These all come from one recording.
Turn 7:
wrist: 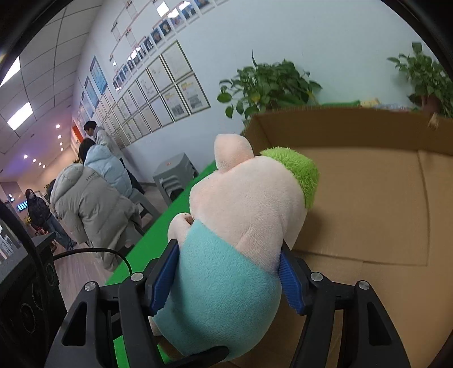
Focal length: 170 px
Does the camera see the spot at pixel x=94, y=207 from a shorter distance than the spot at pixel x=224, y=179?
no
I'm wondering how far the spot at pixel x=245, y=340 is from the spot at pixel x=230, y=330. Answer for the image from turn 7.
17 mm
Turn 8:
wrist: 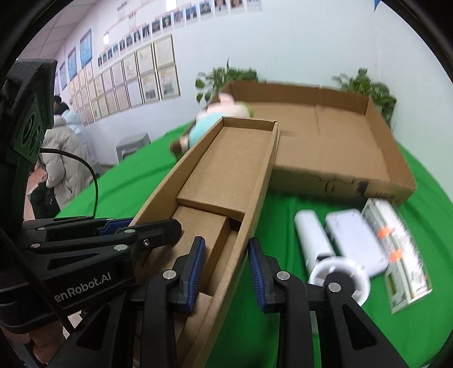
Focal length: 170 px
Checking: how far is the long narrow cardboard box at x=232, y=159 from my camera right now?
192 mm
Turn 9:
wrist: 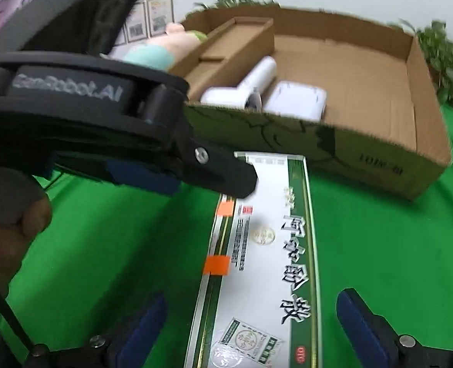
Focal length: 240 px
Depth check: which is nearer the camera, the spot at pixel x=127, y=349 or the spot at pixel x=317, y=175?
the spot at pixel x=127, y=349
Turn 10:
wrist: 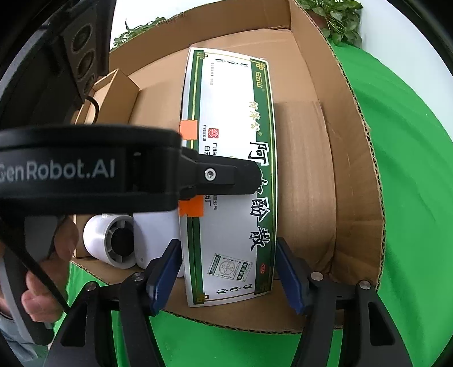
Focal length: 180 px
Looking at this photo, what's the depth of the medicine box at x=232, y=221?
102 mm
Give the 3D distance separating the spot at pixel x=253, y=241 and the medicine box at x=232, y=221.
19 mm
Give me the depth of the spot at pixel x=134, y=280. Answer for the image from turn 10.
61 mm
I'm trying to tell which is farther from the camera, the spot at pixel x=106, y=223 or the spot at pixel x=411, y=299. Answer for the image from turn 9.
the spot at pixel x=106, y=223
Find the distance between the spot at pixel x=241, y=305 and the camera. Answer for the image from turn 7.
78 mm
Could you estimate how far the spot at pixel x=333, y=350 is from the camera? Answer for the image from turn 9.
107 mm
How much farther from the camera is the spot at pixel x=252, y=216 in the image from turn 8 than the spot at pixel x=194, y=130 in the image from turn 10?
23 mm
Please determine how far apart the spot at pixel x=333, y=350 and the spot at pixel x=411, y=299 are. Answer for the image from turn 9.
75 mm
